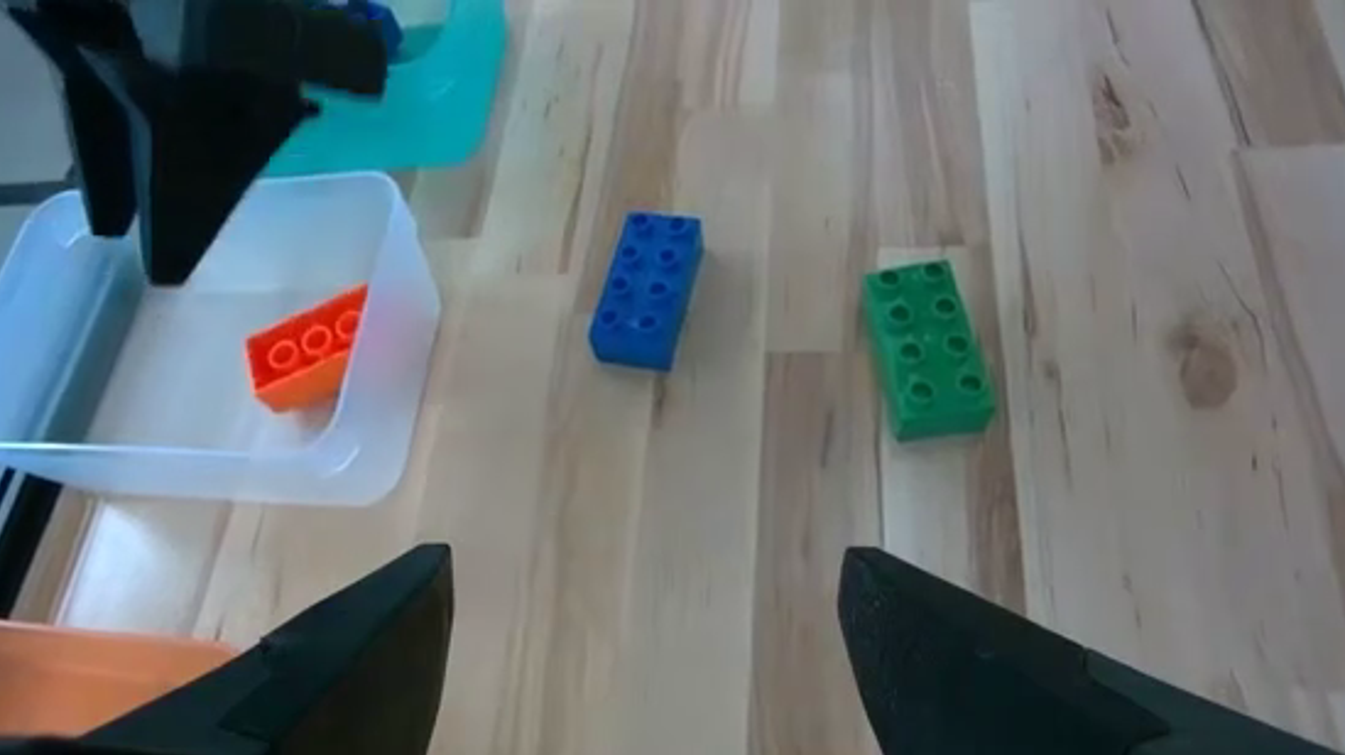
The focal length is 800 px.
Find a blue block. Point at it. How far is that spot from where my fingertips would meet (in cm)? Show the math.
Where the fingertips would meet: at (662, 587), depth ≈ 11.0 cm
Blue block: at (648, 290), depth ≈ 31.2 cm
Ahead = object depth − fingertip depth = 31.2 − 11.0 = 20.2 cm
Right of the fingertips ≈ 1.3 cm
Down from the fingertips ≈ -8.1 cm
Distance = √(ahead² + right² + down²) = √(20.2² + 1.3² + (-8.1)²) = 21.8 cm
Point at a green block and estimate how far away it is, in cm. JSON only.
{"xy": [927, 349], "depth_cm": 27.9}
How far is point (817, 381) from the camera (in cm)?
30.3
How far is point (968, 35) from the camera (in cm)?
35.9
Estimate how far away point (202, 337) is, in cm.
38.0
